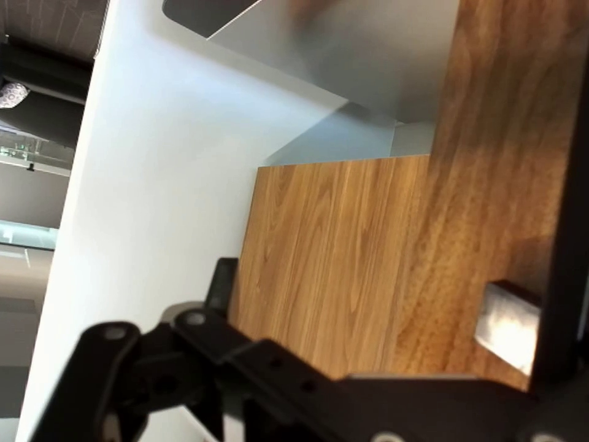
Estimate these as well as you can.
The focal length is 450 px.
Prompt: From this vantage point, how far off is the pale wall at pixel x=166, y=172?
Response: approx. 32.2 inches

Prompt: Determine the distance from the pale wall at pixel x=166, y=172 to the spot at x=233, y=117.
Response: approx. 6.7 inches

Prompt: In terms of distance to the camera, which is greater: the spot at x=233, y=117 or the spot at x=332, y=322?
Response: the spot at x=233, y=117

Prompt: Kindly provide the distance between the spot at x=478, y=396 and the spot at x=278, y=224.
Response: approx. 27.4 inches

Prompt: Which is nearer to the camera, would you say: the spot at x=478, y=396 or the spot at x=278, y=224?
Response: the spot at x=478, y=396

